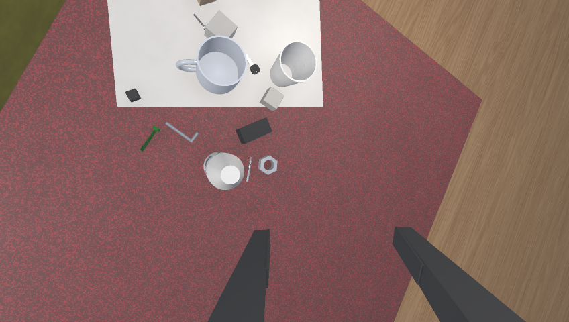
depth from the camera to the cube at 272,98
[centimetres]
~58.5 centimetres.

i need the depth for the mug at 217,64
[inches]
~22.6 inches.

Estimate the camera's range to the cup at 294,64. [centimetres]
~60.4 centimetres.

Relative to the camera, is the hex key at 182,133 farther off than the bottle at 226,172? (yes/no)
Yes.

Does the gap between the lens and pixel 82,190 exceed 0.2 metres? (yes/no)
Yes.

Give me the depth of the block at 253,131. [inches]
~22.2 inches.

